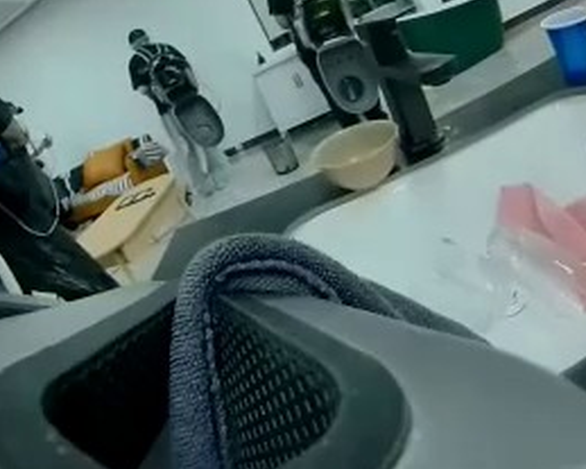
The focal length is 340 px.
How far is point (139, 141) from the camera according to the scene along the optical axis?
3.523 metres

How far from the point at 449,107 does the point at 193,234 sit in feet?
8.203

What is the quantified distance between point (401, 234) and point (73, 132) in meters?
4.280

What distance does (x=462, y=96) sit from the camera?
249.0 centimetres

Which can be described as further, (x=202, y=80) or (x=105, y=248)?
(x=202, y=80)

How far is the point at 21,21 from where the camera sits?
8.669 feet

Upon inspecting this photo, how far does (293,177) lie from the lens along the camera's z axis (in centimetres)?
257.0

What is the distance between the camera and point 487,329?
0.243 metres

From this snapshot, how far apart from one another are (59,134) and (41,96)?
55.0cm

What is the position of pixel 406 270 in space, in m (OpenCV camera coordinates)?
(0.100, 0.034, 0.321)

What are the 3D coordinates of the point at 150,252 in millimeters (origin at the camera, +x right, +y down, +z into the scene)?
(-758, 128, 1801)

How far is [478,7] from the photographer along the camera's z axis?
100.01 inches

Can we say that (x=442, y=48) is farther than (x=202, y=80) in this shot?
No

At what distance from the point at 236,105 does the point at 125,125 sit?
1.345 meters

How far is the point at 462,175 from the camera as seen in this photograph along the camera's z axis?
40.2 cm

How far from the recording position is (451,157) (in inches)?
17.36

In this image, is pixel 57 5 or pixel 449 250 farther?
pixel 57 5
